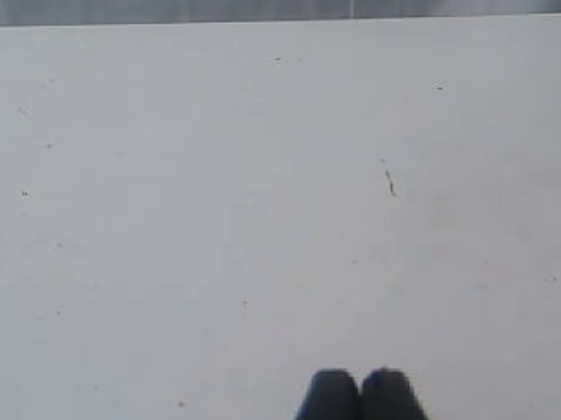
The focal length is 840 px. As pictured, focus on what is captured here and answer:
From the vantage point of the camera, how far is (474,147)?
52.9cm

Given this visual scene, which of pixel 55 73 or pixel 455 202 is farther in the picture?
pixel 55 73

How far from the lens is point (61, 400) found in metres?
0.354

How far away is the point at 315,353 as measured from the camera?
0.371 m

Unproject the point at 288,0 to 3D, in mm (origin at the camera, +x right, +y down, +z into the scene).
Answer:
(7, -188, 763)

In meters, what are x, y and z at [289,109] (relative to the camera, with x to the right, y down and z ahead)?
(0.007, -0.069, 0.577)

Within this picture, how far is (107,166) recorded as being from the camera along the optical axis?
1.694ft

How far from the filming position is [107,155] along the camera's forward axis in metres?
0.527

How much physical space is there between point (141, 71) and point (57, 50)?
0.264 ft

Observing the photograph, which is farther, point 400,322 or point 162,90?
point 162,90

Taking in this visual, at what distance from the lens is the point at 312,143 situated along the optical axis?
0.537m

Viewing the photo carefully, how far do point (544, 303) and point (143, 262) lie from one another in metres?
0.199

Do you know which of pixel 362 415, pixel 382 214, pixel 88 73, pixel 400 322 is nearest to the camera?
pixel 362 415

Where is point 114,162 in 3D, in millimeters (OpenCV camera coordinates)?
(-99, -29, 520)

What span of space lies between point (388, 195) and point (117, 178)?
0.158 metres

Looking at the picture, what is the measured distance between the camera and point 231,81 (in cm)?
61.6

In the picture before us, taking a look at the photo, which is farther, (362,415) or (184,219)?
(184,219)

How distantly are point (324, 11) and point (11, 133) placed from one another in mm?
327

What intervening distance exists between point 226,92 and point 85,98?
0.314ft

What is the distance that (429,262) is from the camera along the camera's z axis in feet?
1.399

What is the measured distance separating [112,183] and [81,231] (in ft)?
0.161

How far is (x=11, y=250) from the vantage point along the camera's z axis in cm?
44.5

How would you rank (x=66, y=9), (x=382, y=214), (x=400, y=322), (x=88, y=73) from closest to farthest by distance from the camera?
(x=400, y=322) < (x=382, y=214) < (x=88, y=73) < (x=66, y=9)
